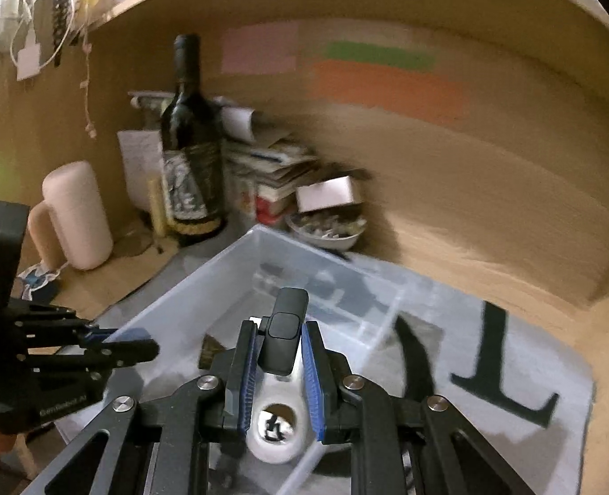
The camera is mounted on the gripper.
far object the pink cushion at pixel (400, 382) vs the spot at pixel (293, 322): no pink cushion visible
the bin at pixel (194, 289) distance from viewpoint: 22.4 centimeters
